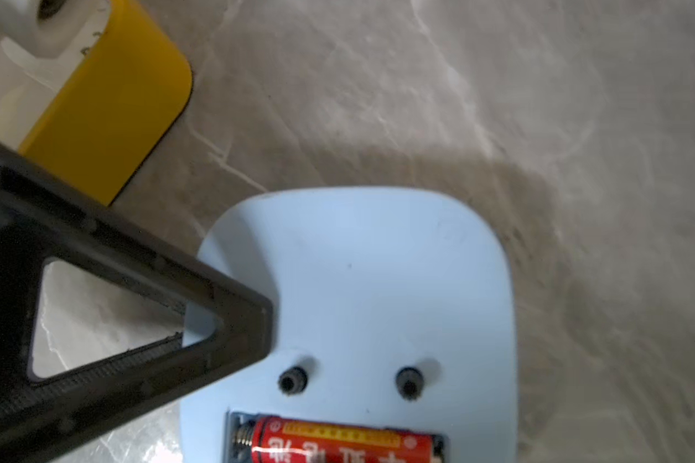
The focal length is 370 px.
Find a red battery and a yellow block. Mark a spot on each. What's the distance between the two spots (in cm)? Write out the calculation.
Red battery: pixel (393, 461), depth ~ 9.0 cm
Yellow block: pixel (120, 101), depth ~ 13.9 cm
Offset in the image plane ~ 13.7 cm
Depth offset = 13.9 - 9.0 = 4.9 cm
Distance = sqrt(offset in the image plane**2 + depth offset**2) = sqrt(13.7**2 + 4.9**2) = 14.5 cm
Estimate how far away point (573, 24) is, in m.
0.131
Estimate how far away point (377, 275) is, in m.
0.096
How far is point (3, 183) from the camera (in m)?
0.065
